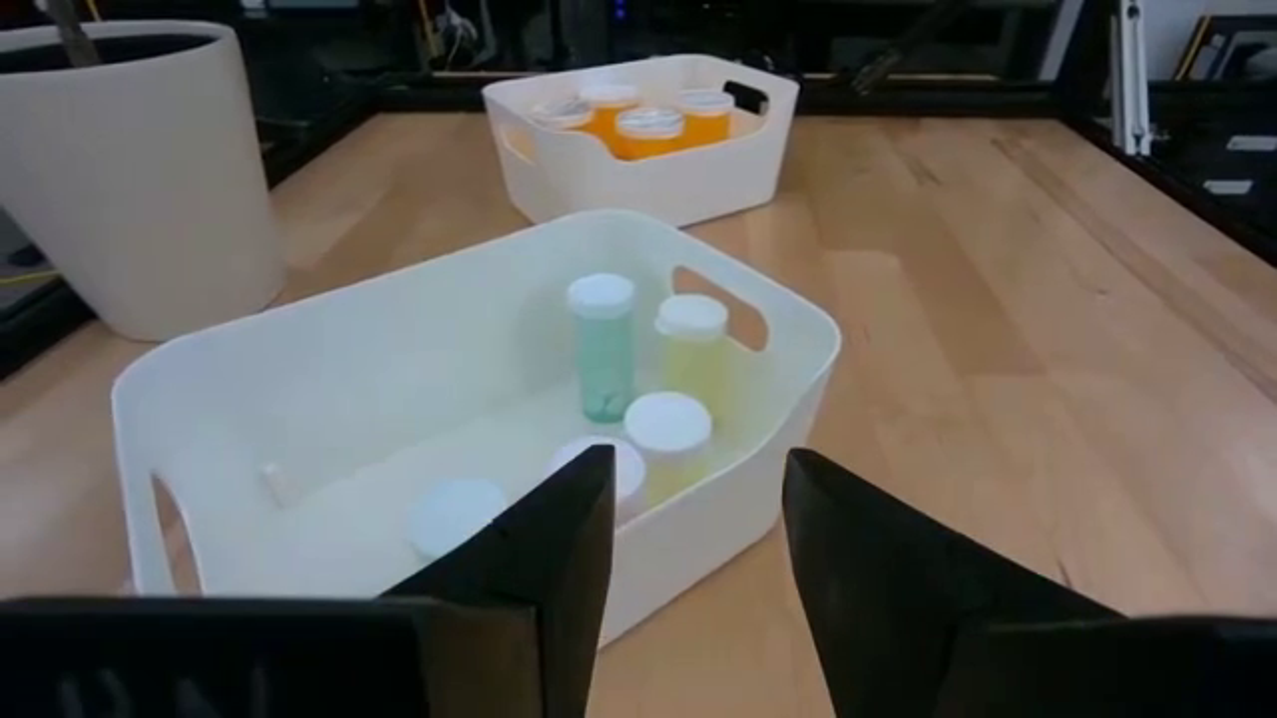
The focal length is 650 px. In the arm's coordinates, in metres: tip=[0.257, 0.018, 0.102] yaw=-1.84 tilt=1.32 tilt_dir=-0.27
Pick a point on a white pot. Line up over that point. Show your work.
White pot: pixel (130, 170)
Spot straight below the gripper: below the picture
Offset right in the picture ≈ -0.248 m
Offset up in the picture ≈ 0.213 m
Picture right, in the arm's axes = (cos(yaw), sin(yaw)) = (cos(-1.84), sin(-1.84)) = (-0.266, -0.964)
Picture up, in the arm's axes = (-sin(yaw), cos(yaw)) = (0.964, -0.266)
Move = offset right · picture right + offset up · picture up = -0.248 · (-0.266, -0.964) + 0.213 · (0.964, -0.266) = (0.271, 0.182) m
Goal = tip + move = (0.257, 0.018) + (0.271, 0.182) = (0.528, 0.200) m
Length of the move = √(0.271² + 0.182²) = 0.326 m
Lined up already (within 0.02 m)? 0.326 ≥ 0.02, so no
